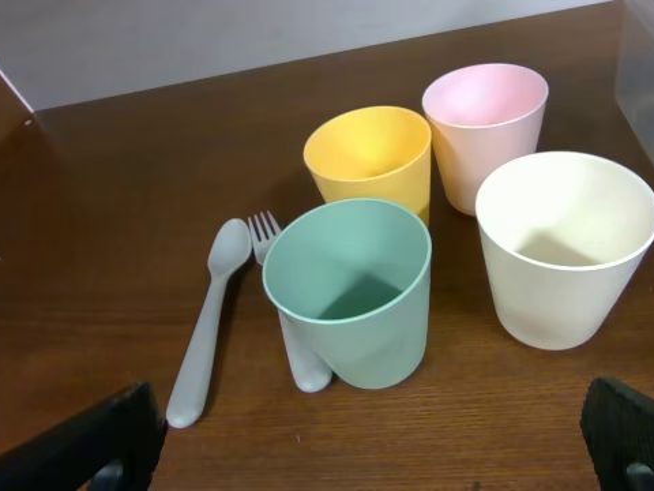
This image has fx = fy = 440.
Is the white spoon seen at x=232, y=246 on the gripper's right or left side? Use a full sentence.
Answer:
With the gripper as reference, the white spoon seen at x=232, y=246 sits to the left.
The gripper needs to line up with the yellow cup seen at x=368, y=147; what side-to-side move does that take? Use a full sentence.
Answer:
The off-center distance of the yellow cup seen at x=368, y=147 from the gripper centerline is 0.6 centimeters left.
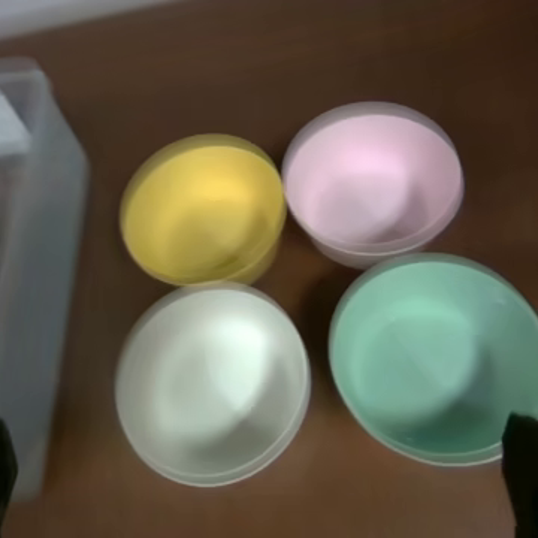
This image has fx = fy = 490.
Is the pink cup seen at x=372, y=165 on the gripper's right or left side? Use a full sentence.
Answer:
With the gripper as reference, the pink cup seen at x=372, y=165 sits to the right.
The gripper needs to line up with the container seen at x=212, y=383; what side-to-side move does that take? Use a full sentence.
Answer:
The off-center distance of the container seen at x=212, y=383 from the gripper centerline is 2.5 centimeters left.
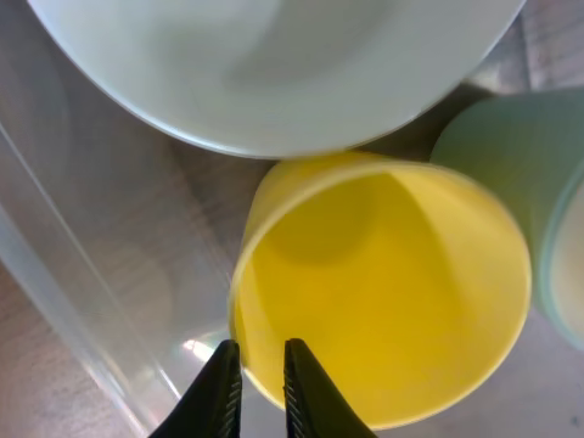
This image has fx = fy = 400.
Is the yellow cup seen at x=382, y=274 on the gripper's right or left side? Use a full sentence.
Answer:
With the gripper as reference, the yellow cup seen at x=382, y=274 sits to the right.
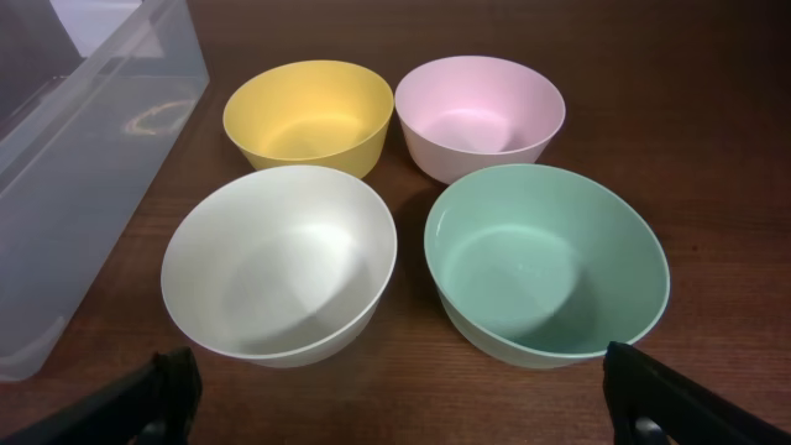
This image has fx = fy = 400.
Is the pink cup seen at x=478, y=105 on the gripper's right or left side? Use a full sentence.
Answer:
With the gripper as reference, the pink cup seen at x=478, y=105 sits to the right.
